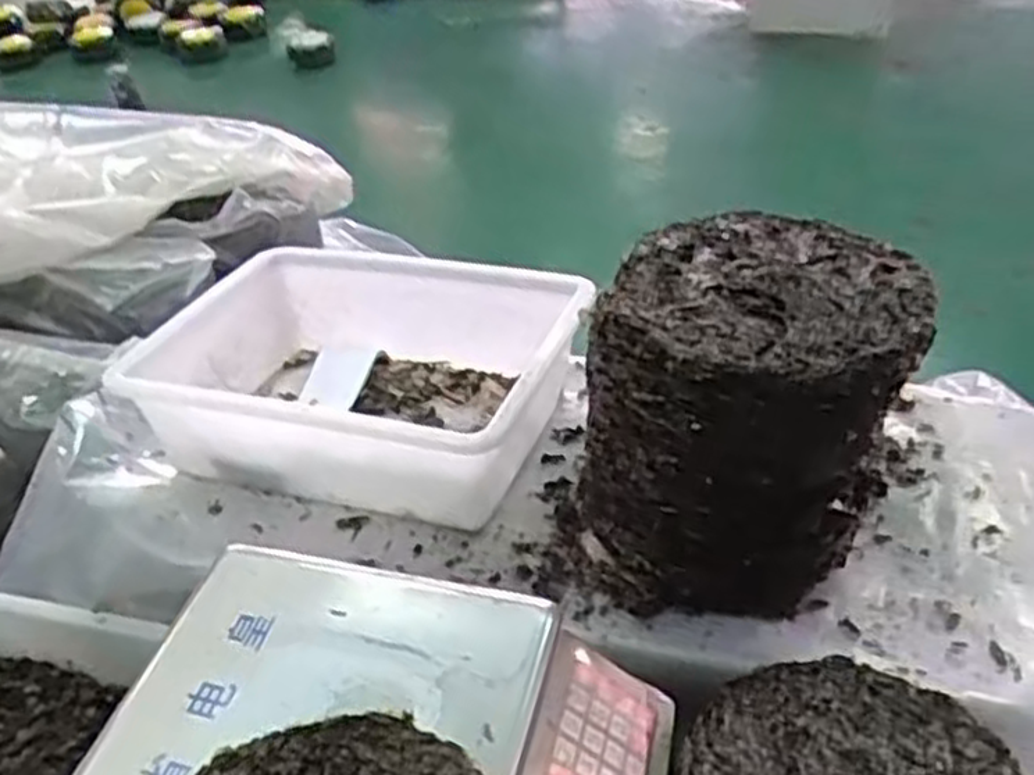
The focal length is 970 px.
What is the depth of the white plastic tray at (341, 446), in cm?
88.0
